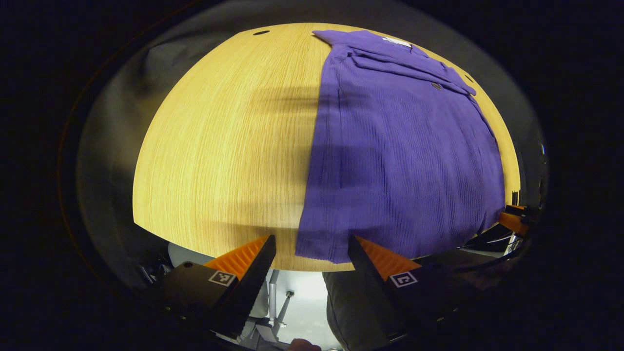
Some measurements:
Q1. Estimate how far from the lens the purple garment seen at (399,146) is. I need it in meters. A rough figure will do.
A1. Around 0.15 meters.

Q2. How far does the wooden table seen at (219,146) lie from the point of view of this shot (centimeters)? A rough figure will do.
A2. Somewhere near 17 centimeters.

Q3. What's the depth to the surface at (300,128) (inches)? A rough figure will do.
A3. Close to 7 inches.

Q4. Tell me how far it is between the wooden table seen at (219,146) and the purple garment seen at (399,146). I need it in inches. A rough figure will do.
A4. ~9 inches

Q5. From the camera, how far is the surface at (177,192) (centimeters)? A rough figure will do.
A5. 16 centimeters.

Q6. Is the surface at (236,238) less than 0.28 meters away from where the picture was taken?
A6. Yes

